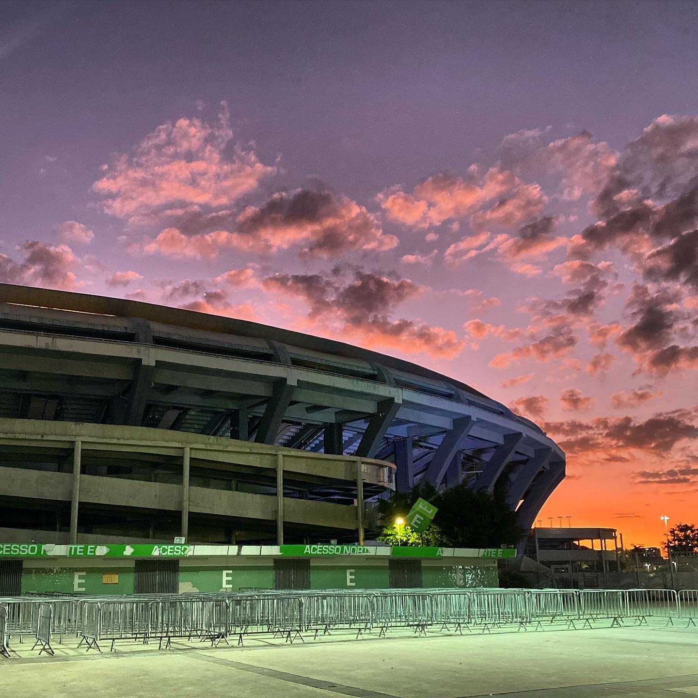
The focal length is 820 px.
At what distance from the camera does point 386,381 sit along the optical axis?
62.6 metres

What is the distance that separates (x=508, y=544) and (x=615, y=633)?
33.6 metres

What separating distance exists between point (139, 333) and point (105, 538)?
45.5 feet

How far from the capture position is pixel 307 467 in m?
52.9

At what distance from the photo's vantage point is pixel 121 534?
55156mm

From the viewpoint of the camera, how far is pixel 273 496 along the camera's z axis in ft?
168

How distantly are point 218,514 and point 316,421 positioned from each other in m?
18.2

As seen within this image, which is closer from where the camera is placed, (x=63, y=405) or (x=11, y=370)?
(x=11, y=370)

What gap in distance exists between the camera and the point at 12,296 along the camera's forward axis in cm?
5950

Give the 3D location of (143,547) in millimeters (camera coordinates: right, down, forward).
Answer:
(-8982, 8685, 35750)

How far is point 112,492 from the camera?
4544 cm

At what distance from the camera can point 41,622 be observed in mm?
21203

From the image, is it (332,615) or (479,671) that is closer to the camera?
(479,671)

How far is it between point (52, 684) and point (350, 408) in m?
48.1

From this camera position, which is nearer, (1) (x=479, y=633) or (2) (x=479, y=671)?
(2) (x=479, y=671)

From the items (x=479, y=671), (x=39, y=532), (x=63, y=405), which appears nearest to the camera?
(x=479, y=671)

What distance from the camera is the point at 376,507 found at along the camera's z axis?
56.2 m

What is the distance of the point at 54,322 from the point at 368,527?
2440cm

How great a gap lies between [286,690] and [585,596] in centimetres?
2010

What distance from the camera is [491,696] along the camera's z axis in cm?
1244

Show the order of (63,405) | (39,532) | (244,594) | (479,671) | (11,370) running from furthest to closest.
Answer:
1. (63,405)
2. (11,370)
3. (39,532)
4. (244,594)
5. (479,671)

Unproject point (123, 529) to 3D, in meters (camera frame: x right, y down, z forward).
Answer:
(-15.18, 12.17, 55.22)

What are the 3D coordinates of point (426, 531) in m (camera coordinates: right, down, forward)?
(5.25, 12.35, 55.59)
